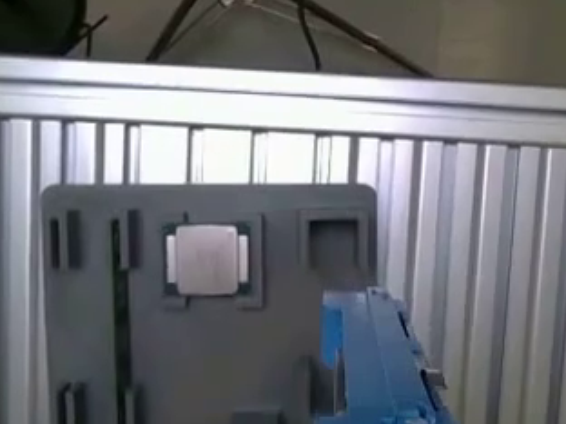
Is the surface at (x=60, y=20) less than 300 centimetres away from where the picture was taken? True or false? True
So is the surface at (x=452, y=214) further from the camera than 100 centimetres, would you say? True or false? False
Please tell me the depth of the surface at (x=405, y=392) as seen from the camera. 15.8 centimetres
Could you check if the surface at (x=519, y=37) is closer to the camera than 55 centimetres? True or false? False
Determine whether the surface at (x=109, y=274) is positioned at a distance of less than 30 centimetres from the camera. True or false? False
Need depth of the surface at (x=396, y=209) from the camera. 44.9 centimetres
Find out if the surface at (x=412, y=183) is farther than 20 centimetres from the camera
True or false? True
